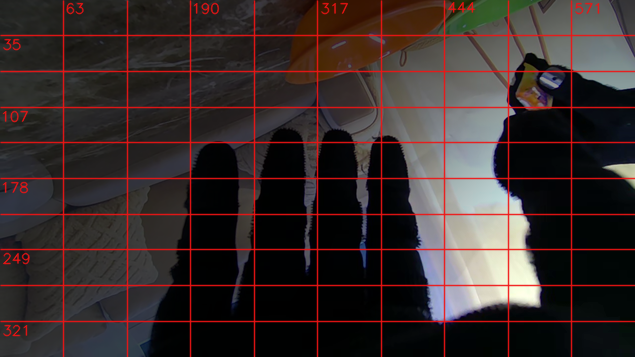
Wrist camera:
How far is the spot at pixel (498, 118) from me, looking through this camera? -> 609 millimetres
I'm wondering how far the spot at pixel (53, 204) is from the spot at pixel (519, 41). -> 1043 millimetres
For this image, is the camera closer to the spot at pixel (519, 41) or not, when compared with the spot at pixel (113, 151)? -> No
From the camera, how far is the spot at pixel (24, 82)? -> 185 millimetres
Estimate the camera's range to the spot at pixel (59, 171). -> 471 millimetres
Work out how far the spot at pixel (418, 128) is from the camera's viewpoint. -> 566 millimetres
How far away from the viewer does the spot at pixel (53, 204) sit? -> 473 millimetres
